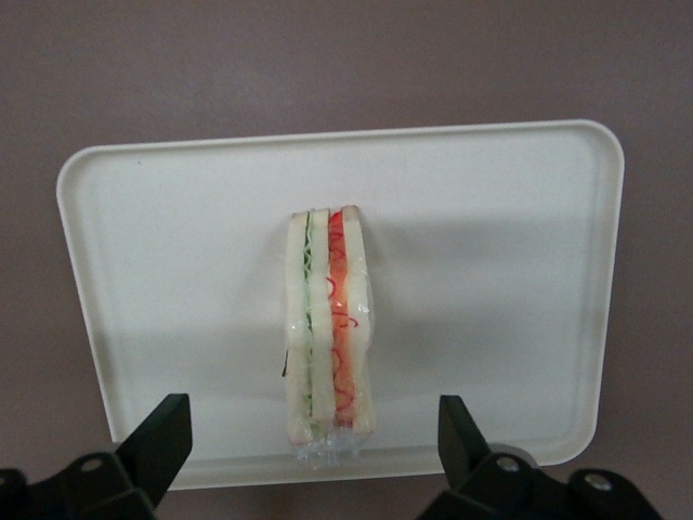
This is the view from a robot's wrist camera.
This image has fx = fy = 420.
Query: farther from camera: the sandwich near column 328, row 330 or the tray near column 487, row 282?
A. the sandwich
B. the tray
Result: B
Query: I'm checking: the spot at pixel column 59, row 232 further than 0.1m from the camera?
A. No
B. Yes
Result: B
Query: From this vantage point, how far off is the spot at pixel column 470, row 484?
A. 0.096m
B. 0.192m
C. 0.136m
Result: A
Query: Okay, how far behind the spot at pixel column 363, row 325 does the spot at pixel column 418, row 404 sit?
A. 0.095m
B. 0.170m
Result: A
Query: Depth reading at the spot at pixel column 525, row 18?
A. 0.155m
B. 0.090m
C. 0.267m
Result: C
